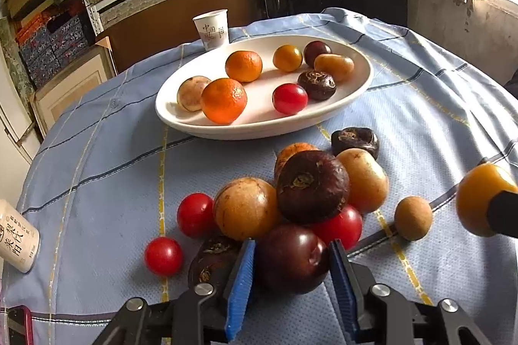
Prompt: Which do you think is wider in real life, the wrinkled dark mangosteen near 312,187 or the small tan fruit near 413,217?
A) the small tan fruit B) the wrinkled dark mangosteen
Response: B)

Prompt: If the robot picked up the paper cup near 212,28, which way would it have to carry it in the image to reach the wrinkled dark mangosteen near 312,187, down or up?
A) down B) up
Response: A)

Prompt: Compared with the russet-brown round fruit near 245,208, which side is the red tomato near 338,225 on in the image, left or right?
A) left B) right
Response: B)

